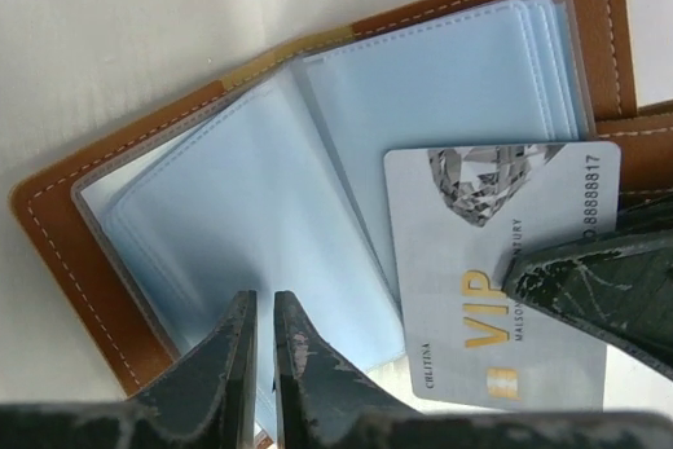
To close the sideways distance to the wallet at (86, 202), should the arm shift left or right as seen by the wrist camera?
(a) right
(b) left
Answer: (b)
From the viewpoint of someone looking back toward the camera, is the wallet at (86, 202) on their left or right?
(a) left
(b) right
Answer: (b)
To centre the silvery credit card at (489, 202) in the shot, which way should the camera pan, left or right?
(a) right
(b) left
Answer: (a)
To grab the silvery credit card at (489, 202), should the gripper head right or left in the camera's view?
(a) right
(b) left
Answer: (a)
